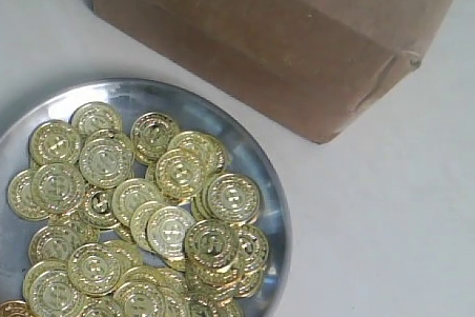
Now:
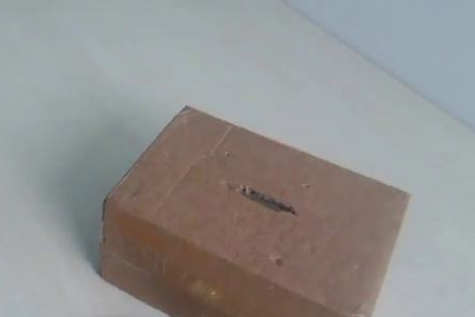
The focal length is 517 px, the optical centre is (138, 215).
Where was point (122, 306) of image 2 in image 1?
[118, 49]
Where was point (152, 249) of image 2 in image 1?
out of view
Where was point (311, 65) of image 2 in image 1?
out of view
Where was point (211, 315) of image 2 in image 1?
[224, 58]
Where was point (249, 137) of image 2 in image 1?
out of view
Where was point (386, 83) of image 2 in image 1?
out of view
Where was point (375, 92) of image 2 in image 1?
out of view
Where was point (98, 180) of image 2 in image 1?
out of view
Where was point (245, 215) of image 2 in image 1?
out of view
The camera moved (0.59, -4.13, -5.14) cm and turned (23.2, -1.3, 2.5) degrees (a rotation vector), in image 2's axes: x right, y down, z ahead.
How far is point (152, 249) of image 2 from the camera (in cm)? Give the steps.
Match in image 1: out of view, so can't triangulate
Depth by eye: about 38.8 cm
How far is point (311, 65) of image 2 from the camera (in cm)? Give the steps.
Match in image 1: out of view, so can't triangulate
Depth by eye: about 69.7 cm
